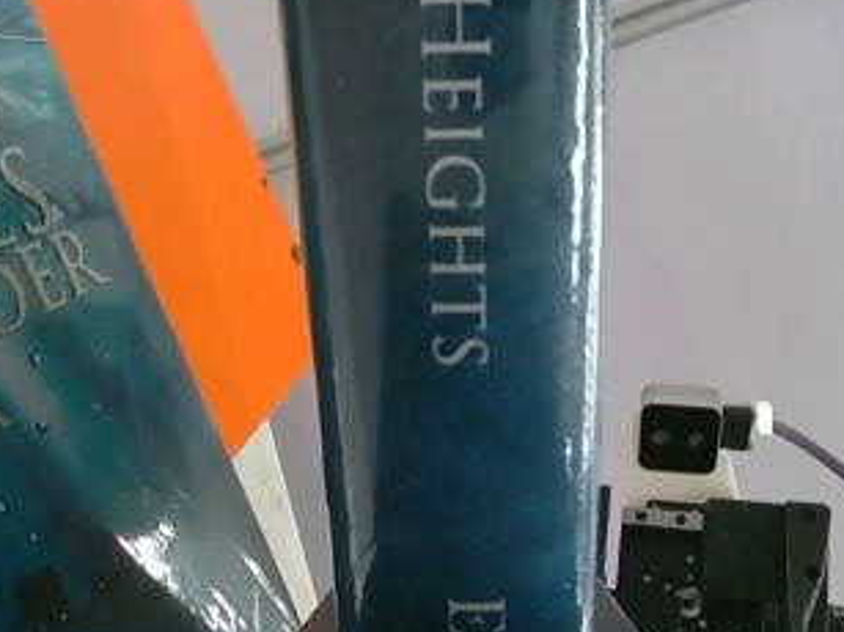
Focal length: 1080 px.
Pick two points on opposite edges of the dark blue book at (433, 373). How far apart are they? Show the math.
Physical span ≈ 1.9 cm
Edges: (320, 373), (595, 373)
Span in pixels = 595 − 320 = 275 px
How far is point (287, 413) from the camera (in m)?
1.095
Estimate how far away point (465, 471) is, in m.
0.075
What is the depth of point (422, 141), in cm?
6.7
